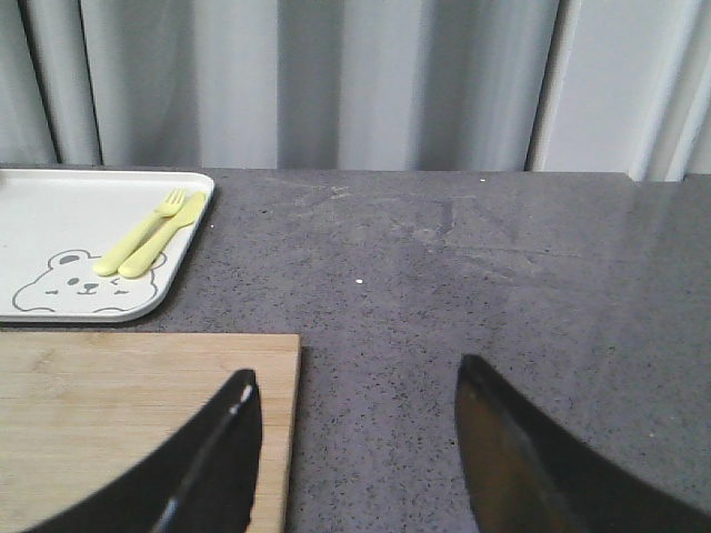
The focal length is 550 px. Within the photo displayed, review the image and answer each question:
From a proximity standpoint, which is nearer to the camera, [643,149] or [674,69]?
[674,69]

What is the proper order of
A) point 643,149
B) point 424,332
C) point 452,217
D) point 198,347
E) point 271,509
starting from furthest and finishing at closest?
point 643,149 → point 452,217 → point 424,332 → point 198,347 → point 271,509

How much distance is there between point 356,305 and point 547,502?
396 mm

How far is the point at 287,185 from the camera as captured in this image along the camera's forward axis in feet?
2.150

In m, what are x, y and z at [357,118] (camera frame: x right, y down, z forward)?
(0.006, -0.170, 0.685)

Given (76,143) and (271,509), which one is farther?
(76,143)

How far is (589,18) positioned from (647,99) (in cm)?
12.5

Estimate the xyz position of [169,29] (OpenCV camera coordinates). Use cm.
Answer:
(-21.3, -26.2, 64.3)

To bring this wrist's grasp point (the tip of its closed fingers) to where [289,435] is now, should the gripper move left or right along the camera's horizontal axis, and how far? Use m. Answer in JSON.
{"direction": "left", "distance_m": 0.040}

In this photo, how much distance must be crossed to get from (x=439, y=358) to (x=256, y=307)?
15.6 cm

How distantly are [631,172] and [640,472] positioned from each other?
1.531 feet

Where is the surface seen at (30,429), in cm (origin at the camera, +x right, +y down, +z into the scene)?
(-19.0, 10.4, 32.6)

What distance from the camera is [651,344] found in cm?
42.8

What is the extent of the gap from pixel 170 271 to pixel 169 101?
299mm

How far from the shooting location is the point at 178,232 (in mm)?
541

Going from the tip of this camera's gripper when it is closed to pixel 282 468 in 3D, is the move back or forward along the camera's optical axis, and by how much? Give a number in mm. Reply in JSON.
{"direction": "forward", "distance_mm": 191}

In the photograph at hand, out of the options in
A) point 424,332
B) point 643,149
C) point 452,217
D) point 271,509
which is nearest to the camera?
point 271,509

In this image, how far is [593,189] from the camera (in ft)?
2.182

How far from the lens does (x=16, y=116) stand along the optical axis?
65.3 cm

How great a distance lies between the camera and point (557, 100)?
0.657 m

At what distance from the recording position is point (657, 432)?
356 mm

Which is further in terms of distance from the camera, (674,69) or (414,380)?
(674,69)

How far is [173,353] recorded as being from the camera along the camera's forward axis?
0.382 meters

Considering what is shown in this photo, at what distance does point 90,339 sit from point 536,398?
31.5 centimetres

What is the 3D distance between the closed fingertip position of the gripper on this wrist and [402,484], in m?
0.228

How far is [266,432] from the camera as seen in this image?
0.355 ft

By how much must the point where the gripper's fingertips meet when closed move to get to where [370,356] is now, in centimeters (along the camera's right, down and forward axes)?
(1.1, 4.5, 29.2)
